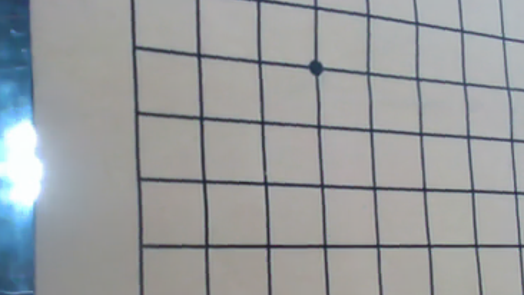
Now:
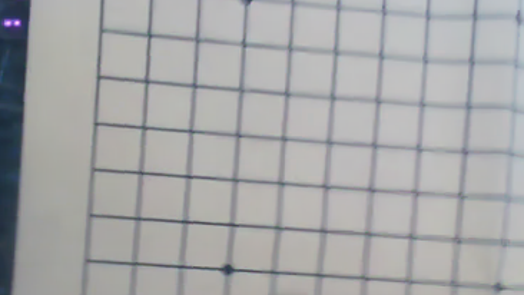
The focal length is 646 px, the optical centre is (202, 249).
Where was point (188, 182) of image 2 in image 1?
out of view
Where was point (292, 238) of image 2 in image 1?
[383, 32]
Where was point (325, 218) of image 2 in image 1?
[415, 9]
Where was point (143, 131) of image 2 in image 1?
out of view
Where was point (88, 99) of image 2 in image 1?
out of view
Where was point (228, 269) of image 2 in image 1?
[315, 68]
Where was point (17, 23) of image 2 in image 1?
out of view
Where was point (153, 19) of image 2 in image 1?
out of view
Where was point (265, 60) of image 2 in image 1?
out of view
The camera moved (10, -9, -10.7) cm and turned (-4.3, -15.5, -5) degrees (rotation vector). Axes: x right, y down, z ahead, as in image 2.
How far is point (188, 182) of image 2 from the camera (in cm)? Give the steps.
Match in image 1: out of view, so can't triangulate
Estimated depth ≈ 32.4 cm
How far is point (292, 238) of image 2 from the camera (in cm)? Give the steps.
Match in image 1: (383, 32)
Lens distortion: small
Corrected for the turn = (383, 32) rotated by (4.3, 15.5, 5) degrees = (627, -29)
Disparity in x = 627 - 292 = 335 px
Pixels from centre = 627 - 202 = 425 px
Depth = (focal length · move right - pixels from centre · move ahead) / disparity = (646 · 10 - 425 · (-10.7)) / 335 = (6460 - (-4547.5)) / 335 = 11007.5 / 335 = 32.9 cm
